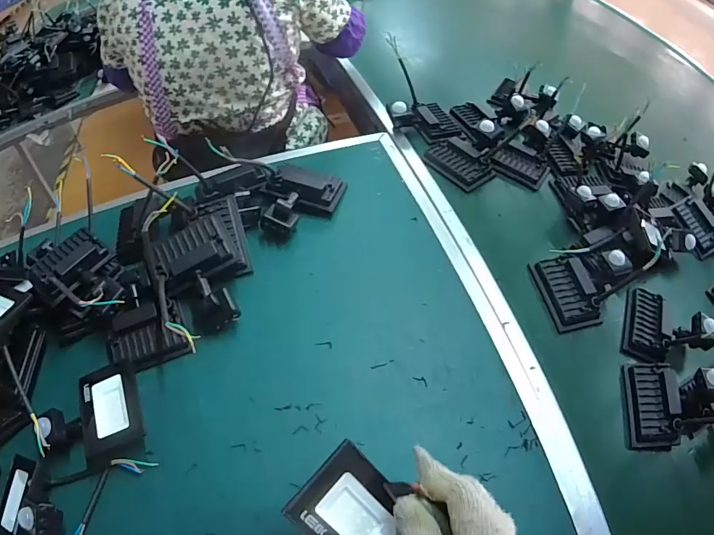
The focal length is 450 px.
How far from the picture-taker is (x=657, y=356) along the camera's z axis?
47.1cm

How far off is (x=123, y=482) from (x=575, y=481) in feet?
1.589

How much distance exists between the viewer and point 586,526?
14.22 inches

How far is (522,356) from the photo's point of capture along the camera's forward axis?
49.0 cm

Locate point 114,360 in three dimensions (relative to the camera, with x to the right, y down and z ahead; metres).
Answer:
(-0.283, 0.106, 0.459)

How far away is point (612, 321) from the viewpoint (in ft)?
1.731

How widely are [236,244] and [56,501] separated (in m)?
0.385

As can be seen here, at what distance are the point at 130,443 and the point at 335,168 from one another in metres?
0.483

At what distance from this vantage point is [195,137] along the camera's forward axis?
0.799 m

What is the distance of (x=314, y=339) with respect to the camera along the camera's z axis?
503mm

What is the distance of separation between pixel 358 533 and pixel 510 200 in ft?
1.724

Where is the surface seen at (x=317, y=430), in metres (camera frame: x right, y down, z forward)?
(-0.039, 0.167, 0.437)

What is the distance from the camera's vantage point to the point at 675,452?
41.4cm

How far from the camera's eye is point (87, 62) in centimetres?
101.8

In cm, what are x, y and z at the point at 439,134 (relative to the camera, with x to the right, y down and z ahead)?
(14.1, -22.7, 73.0)

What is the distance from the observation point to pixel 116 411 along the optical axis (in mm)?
416

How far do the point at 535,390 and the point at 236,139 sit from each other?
0.637 metres

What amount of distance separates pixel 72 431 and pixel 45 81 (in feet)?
3.333
